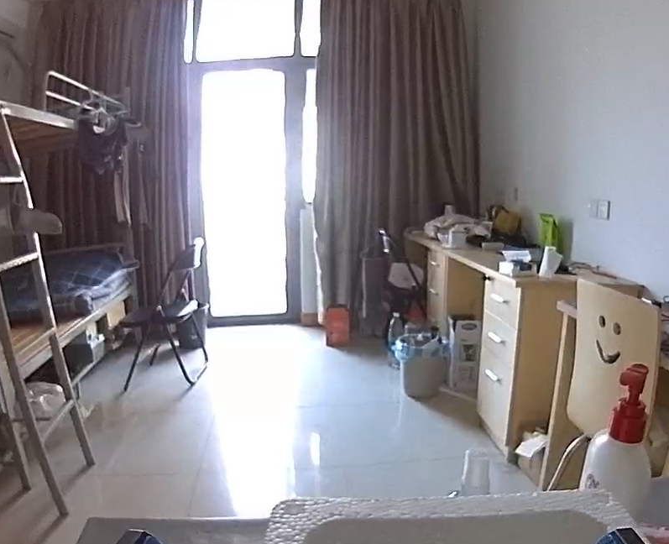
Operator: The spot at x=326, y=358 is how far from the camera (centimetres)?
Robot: It's about 314.0 centimetres away.
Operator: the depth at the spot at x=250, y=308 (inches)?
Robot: About 153.6 inches.
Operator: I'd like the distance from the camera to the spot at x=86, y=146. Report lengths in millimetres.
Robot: Maybe 2549 millimetres.
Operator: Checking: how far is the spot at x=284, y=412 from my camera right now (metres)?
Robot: It's 2.417 metres away.
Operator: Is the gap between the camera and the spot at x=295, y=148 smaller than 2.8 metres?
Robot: nope
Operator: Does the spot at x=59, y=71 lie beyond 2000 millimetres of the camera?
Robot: yep
